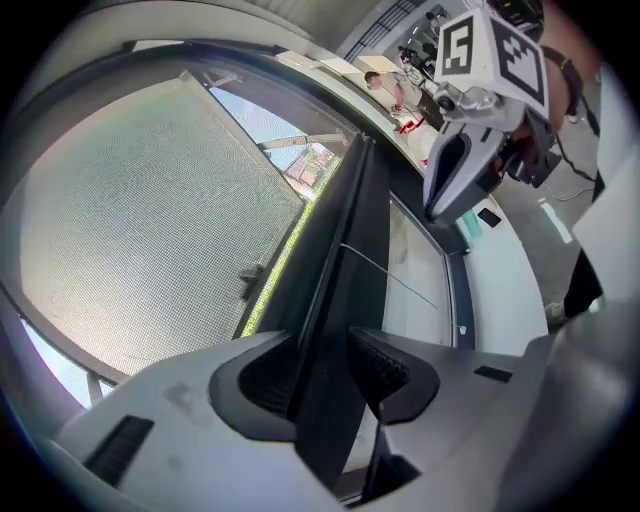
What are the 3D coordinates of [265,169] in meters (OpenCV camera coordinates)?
(-0.217, -0.325, 0.508)

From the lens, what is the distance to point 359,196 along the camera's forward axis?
172mm

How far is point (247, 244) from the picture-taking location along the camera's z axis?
1.456 ft

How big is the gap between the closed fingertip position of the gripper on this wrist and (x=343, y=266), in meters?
0.049

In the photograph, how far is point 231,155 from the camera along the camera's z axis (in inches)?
16.24

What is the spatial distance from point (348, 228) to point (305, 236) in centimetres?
4.4

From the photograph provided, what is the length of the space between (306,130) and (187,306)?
610 millimetres

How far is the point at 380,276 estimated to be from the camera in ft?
0.501

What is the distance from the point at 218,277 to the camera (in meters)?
0.360

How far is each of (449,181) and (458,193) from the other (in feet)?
0.060

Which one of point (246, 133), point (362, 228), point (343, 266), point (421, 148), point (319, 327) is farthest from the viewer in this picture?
point (421, 148)

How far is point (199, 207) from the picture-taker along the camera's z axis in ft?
1.098

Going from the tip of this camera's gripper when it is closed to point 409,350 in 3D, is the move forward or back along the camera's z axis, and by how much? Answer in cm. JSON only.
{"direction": "back", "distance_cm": 5.5}

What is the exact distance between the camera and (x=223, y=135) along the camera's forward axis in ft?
1.260

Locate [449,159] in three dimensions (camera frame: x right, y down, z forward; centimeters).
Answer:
(13.1, -9.8, 11.2)

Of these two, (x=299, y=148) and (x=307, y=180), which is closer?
(x=299, y=148)

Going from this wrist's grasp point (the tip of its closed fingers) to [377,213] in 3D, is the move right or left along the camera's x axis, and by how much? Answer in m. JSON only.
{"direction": "right", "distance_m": 0.064}

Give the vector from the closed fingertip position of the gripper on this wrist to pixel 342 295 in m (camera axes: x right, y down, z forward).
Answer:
(0.008, -0.020, 0.011)

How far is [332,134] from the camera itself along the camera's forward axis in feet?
1.260

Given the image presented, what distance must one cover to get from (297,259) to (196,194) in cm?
42.3

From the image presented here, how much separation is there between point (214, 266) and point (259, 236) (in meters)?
0.175

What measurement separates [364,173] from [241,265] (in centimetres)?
40.2

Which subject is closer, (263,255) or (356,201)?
(356,201)

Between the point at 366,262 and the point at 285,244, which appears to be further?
the point at 285,244

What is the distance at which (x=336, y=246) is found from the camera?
13.5 centimetres

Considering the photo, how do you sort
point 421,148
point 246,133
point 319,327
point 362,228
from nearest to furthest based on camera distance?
point 319,327, point 362,228, point 246,133, point 421,148

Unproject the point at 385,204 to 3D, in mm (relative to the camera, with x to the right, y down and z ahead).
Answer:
(97, -78, 217)
